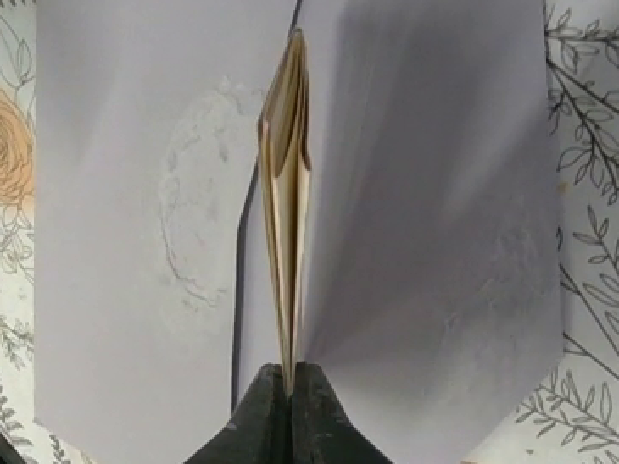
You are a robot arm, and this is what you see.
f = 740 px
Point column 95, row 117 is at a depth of 8.6 in.
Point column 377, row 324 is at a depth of 7.3 in.
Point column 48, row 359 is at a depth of 10.4 in.
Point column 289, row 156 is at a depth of 5.3 in.
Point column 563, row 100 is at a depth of 5.9 in.
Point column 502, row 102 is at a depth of 6.1 in.
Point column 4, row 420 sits 11.4 in from the camera.
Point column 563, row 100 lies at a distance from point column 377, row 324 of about 2.7 in.
